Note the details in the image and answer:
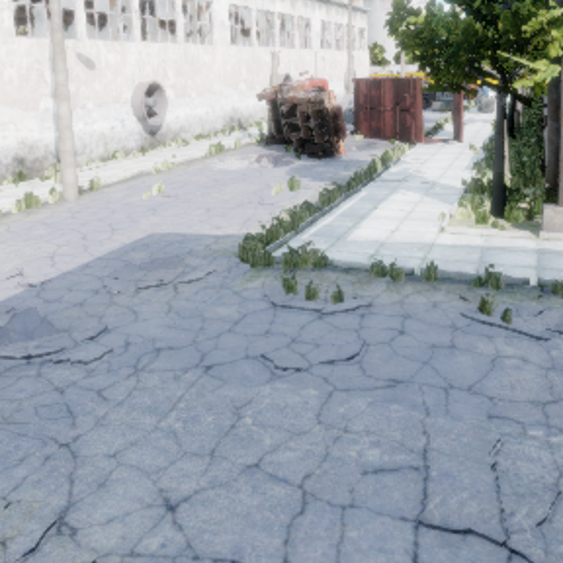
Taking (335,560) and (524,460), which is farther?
(524,460)

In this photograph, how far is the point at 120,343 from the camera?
9.18 meters

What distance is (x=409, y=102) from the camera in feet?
95.2

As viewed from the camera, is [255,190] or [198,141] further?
[198,141]

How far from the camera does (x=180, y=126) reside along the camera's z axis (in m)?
32.8

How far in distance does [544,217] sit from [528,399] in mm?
7196

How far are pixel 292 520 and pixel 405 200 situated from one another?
1305cm

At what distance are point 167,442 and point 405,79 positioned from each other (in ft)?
84.4

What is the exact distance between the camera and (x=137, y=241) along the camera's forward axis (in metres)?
14.3

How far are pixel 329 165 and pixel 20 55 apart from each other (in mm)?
12478

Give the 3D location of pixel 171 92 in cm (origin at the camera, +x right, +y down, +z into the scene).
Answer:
(-583, -999, 3143)

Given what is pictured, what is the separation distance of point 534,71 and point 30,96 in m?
17.6

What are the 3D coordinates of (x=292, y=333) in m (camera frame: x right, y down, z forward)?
(0.14, 0.66, 9.38)

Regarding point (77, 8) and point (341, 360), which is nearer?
point (341, 360)

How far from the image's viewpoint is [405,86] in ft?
95.1

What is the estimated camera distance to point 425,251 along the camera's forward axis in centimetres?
1301

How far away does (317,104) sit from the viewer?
2482cm

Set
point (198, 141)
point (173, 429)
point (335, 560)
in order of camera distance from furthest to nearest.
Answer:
point (198, 141) > point (173, 429) > point (335, 560)

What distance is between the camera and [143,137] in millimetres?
29721

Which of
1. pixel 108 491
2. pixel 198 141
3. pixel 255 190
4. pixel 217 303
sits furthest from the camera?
pixel 198 141

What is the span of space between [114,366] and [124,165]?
19.2 m

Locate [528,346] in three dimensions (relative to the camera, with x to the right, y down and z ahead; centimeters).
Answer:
(324, 76, 881)

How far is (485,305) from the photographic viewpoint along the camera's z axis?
9674mm
